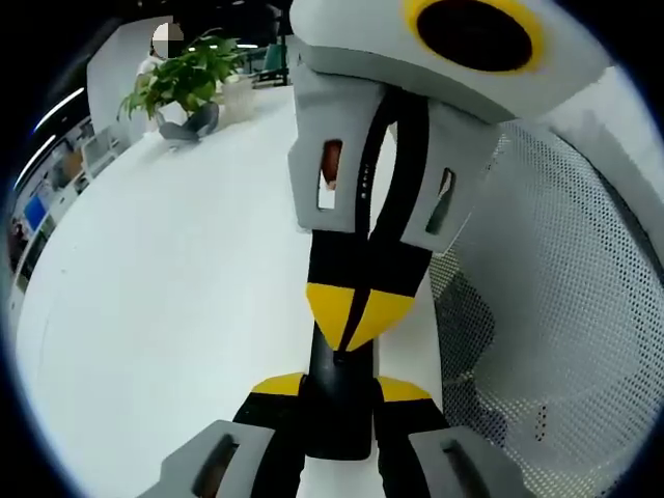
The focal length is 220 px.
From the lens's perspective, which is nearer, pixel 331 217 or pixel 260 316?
pixel 331 217

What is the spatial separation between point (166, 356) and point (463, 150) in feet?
0.746

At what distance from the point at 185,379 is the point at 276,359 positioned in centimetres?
7.6

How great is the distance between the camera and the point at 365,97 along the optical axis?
62 millimetres

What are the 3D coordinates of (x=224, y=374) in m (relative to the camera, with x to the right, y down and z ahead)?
(-0.082, 0.073, 0.123)

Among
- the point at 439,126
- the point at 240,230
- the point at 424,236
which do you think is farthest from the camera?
the point at 240,230

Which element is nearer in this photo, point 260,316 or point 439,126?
point 439,126

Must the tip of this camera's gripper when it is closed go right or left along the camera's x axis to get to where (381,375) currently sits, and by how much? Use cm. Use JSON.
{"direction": "right", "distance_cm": 2.8}

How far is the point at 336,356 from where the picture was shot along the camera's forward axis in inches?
5.10

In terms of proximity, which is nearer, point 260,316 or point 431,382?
point 431,382

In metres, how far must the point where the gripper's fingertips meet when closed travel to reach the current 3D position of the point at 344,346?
0.006

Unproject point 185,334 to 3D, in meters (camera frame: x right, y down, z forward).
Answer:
(-0.125, 0.053, 0.135)

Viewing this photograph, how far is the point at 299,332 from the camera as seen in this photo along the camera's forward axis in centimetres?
14.8

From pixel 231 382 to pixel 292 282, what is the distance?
0.090m

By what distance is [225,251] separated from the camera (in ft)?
0.611

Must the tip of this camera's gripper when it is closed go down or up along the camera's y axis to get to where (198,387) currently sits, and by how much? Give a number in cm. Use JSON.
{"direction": "down", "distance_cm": 3.4}

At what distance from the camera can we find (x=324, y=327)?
0.116 meters

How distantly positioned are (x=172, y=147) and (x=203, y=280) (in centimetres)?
50.4

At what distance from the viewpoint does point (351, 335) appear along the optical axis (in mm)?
121

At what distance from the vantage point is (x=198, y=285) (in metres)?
0.162

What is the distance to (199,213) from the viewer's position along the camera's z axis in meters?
0.218

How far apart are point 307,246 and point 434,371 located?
148 millimetres

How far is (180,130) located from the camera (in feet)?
1.032

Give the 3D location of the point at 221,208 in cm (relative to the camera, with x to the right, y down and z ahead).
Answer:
(-14.4, -7.0, 22.4)

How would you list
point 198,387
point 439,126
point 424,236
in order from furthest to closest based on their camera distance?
point 198,387 → point 424,236 → point 439,126

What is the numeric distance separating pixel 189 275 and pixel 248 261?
6.2 centimetres

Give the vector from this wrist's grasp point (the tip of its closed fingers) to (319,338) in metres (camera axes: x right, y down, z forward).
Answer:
(-0.013, -0.004, 0.015)
